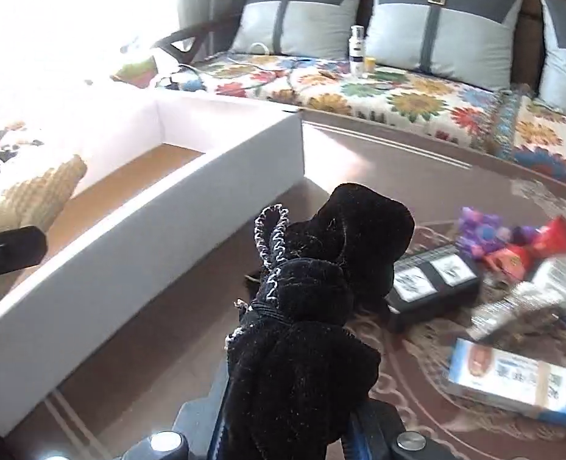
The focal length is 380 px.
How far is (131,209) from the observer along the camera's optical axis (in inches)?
12.34

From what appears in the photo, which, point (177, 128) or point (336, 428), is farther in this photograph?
point (177, 128)

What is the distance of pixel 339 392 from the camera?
9.1 centimetres

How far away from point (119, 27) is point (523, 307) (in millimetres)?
2007

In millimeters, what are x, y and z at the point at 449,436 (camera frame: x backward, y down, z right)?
(-221, 146, 122)

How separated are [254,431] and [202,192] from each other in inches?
12.37

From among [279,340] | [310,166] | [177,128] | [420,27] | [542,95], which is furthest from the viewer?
[420,27]

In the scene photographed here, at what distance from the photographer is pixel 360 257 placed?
0.136 meters

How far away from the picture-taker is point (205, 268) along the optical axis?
38.5 cm

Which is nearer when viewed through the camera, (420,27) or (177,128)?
(177,128)

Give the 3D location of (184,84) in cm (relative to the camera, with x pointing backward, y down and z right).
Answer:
(-127.3, -53.7, -35.4)

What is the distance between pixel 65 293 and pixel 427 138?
0.575 m

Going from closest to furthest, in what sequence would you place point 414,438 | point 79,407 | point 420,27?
point 414,438 < point 79,407 < point 420,27

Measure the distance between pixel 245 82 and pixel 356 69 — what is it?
367 mm

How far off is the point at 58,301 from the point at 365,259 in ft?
0.855

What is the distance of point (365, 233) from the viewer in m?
0.138

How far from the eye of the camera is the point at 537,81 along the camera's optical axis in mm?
1021

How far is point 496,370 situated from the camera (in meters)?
0.234

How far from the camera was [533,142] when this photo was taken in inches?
29.49

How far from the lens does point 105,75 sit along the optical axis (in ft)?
4.413

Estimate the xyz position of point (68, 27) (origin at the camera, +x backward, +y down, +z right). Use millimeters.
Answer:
(-1380, -996, -1001)

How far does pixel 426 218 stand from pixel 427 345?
18.2 centimetres

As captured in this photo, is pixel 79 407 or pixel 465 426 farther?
pixel 79 407
